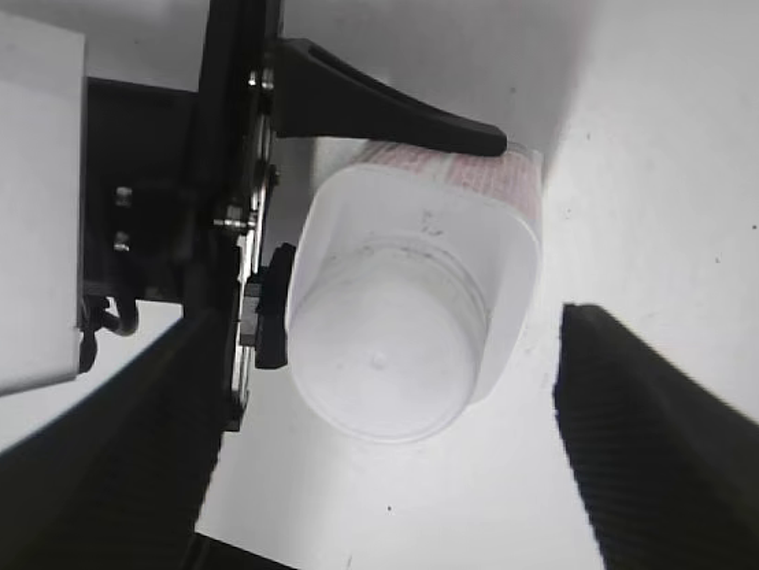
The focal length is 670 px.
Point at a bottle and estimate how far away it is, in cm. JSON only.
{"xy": [415, 271], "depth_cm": 13.1}
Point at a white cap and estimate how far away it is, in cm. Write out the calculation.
Position in the image: (388, 330)
Edge pixels: (364, 438), (408, 240)
Size in the image = √((408 − 364)² + (438 − 240)²) = 203 px
Physical size ≈ 4.0 cm
Distance from the camera = focal length × physical size ÷ size in the image = 670 × 4.0 ÷ 203 = 13.2 cm
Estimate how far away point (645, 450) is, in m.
0.086
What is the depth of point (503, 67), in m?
0.222
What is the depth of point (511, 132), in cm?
22.9
